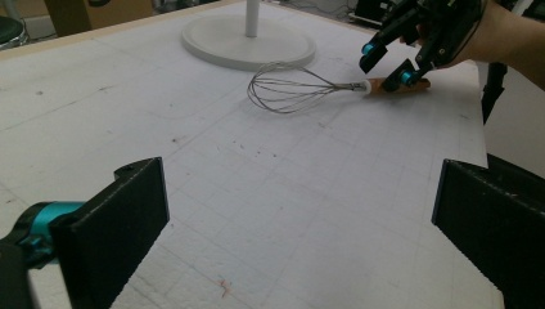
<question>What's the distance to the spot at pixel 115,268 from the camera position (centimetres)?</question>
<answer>6.5 centimetres, roughly.</answer>
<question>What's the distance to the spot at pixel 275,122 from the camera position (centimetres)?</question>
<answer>28.8 centimetres, roughly.</answer>
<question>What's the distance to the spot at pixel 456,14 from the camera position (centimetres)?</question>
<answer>30.2 centimetres, roughly.</answer>
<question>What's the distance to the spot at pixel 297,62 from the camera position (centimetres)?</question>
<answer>39.2 centimetres, roughly.</answer>
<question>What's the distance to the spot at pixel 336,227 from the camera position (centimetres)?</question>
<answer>19.8 centimetres, roughly.</answer>
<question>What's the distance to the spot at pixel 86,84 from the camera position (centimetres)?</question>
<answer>29.6 centimetres, roughly.</answer>
